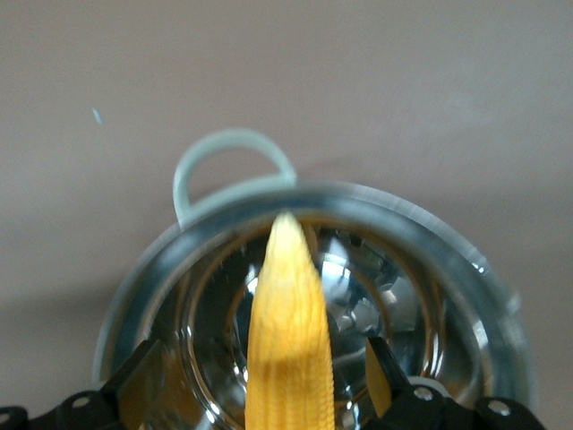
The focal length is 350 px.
Query: How far left/right must the TCP travel to sit in line with the loop handle at 231,155 in centimeters? Just the number. Positive means right.
Result: -4.0
Query: Distance from the end of the fingers to the corn at 288,332, please. [centimeters] Just the number.
Result: 1.7
Query: Moving forward 10 cm along where it's aimed, does the hand stay short of the loop handle at 231,155? Yes or no?
Result: Yes
Query: How far is the loop handle at 231,155 from the tool's pointing line, up or down, in the wrist camera image in centimeters? Just the number. Positive means up.
Result: +9.7
